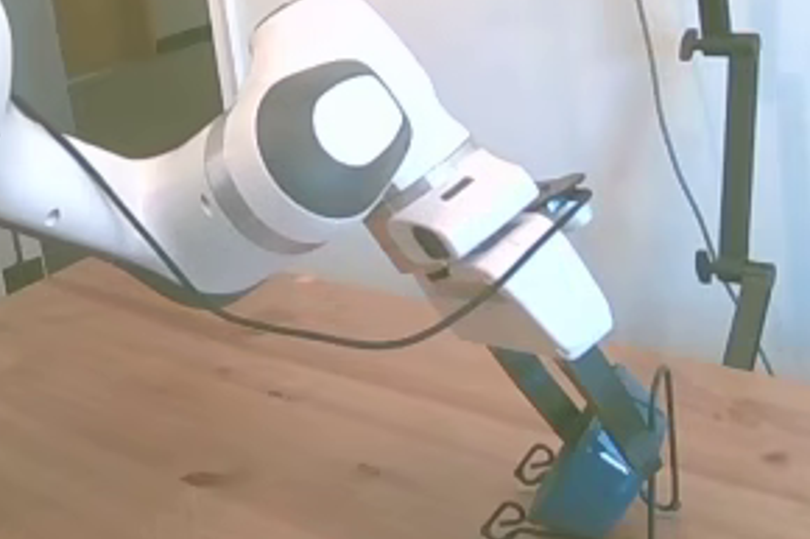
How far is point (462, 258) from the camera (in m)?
0.616
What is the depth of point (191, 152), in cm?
62.7
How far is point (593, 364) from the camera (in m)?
0.629
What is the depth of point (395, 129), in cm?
60.9
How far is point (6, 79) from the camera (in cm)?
50.7
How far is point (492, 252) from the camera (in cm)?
60.0
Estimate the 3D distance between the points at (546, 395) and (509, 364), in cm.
3.0
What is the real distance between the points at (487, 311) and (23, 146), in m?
0.295
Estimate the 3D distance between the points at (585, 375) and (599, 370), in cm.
0.9
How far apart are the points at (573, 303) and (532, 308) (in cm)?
2.4
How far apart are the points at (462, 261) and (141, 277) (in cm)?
19.1
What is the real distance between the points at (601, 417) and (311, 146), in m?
0.239
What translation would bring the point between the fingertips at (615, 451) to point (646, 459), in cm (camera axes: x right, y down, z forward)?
0.4, -0.9, -4.7
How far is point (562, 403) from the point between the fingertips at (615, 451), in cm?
5.0
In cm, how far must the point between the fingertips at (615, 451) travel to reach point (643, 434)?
5.4
